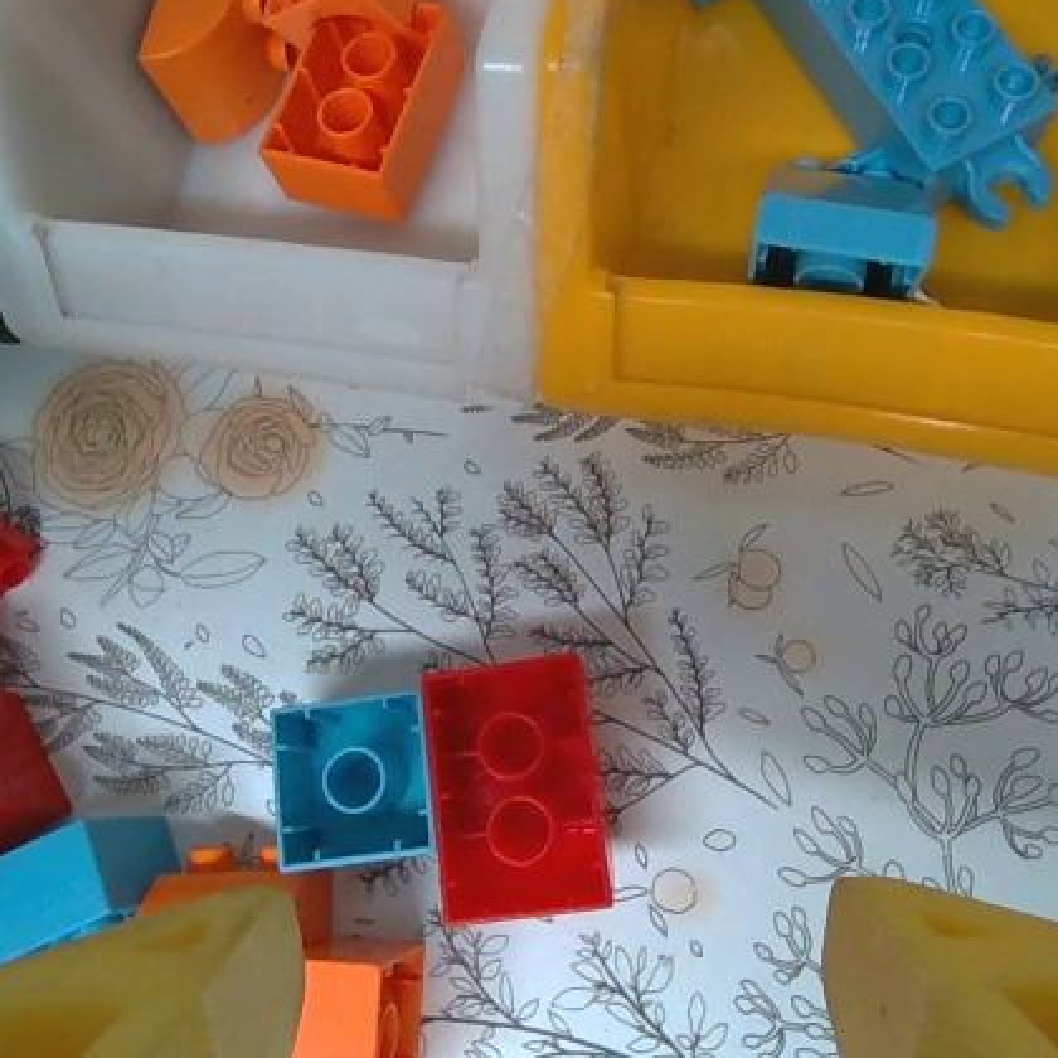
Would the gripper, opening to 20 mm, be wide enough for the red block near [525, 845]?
no
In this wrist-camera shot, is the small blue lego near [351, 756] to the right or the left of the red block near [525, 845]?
left
